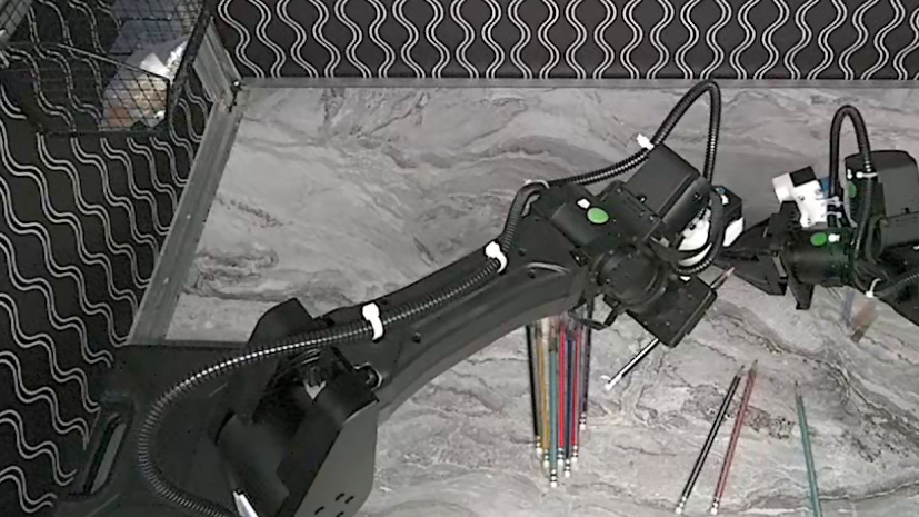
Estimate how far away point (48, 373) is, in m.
0.871
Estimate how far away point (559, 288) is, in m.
0.570
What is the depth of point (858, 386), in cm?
93.8
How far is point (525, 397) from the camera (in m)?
0.927
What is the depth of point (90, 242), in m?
0.939
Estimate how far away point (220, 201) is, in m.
1.093
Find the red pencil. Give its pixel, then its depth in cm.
(755, 373), 94.9 cm
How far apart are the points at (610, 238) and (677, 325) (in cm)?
17.5
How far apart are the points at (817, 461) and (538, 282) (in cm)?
49.3
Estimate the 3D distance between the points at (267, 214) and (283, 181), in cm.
5.4
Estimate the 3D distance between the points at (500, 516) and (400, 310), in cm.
43.7
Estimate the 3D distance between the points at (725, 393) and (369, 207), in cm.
51.0
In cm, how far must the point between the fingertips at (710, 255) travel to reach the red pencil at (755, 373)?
16.6
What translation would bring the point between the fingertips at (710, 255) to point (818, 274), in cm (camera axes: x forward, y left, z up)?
-8.7, -9.0, -0.9
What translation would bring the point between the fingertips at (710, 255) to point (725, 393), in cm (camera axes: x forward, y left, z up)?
4.2, -2.3, -15.9
